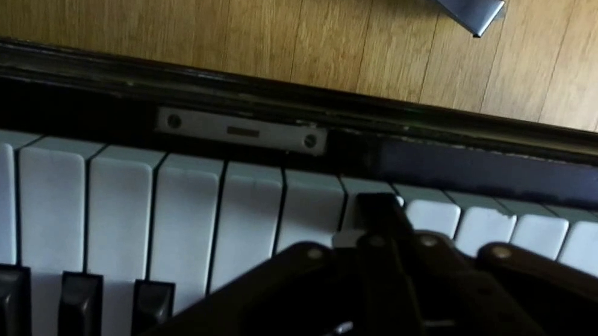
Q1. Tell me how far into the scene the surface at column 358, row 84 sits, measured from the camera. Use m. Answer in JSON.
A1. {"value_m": 0.894}

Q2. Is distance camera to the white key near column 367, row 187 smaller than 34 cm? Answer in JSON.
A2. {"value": true}

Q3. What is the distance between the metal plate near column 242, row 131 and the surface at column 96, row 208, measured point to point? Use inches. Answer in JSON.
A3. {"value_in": 2.5}

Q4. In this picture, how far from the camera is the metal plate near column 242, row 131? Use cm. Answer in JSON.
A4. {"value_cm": 17.9}

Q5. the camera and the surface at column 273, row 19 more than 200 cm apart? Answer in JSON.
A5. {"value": false}

